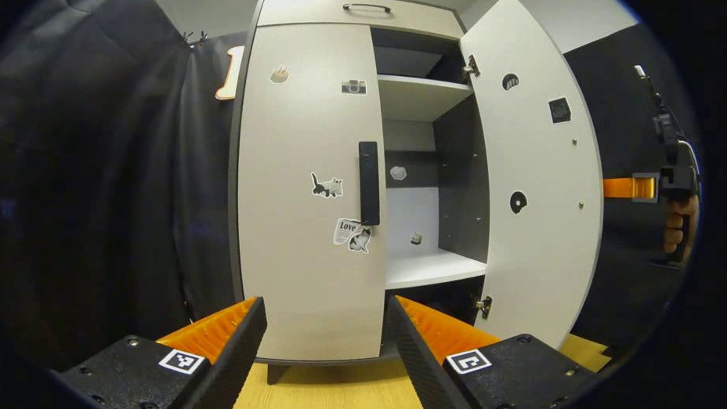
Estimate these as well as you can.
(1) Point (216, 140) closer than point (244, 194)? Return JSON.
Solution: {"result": false}
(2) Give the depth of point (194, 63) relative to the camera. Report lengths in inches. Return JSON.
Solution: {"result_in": 26.9}
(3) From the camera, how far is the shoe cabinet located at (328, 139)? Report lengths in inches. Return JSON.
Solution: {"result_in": 15.3}
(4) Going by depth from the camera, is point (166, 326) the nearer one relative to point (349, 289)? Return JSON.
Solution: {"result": false}
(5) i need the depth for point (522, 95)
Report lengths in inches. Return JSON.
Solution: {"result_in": 12.9}
